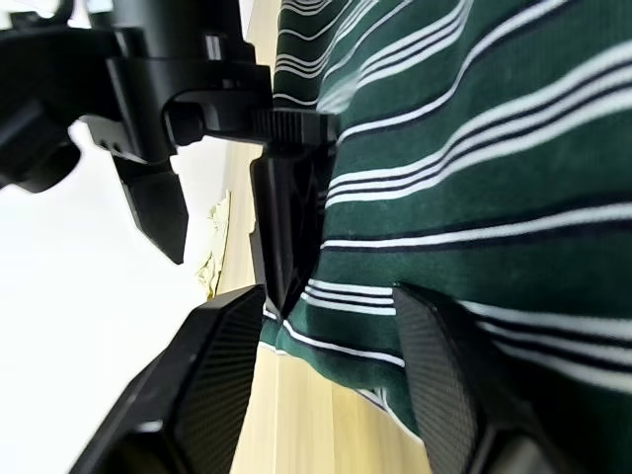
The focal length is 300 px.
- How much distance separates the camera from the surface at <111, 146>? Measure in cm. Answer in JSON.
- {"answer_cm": 12.0}
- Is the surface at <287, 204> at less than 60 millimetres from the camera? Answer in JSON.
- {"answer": false}
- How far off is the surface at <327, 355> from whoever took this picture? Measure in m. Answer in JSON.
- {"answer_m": 0.126}
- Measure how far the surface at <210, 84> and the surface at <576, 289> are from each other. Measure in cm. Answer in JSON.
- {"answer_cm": 13.2}
